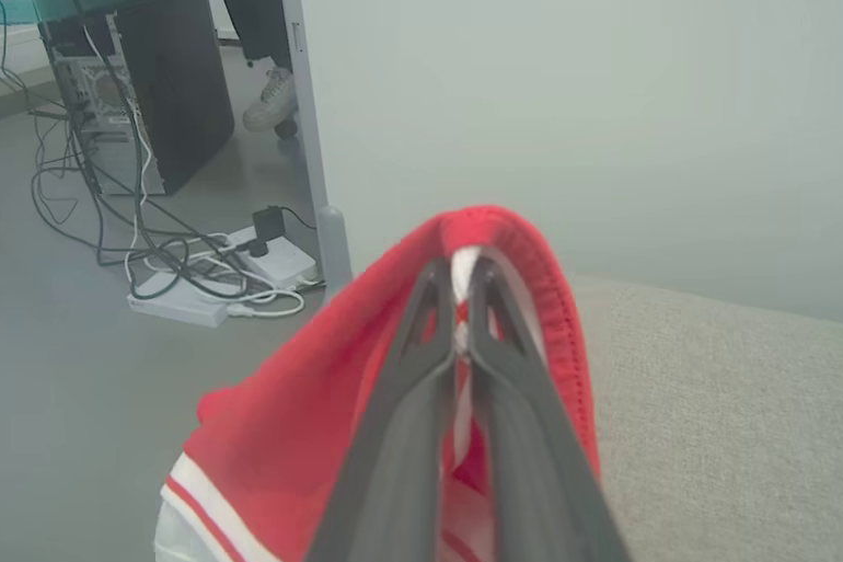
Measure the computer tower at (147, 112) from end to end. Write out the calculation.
Real size ≈ 46.1 cm
Endpoints: (122, 7), (167, 193)
Size in pixels = √((167 − 122)² + (193 − 7)²) = 191 px
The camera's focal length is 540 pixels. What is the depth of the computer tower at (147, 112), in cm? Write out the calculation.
Distance = focal length × real size ÷ size in pixels = 540 × 46.1 ÷ 191 = 130.3 cm
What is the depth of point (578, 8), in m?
0.58
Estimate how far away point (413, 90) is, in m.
0.69
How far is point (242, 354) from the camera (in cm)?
91.1
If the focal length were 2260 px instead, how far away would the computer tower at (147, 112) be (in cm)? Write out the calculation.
Distance = focal length × real size ÷ size in pixels = 2260 × 46.1 ÷ 191 = 545.5 cm
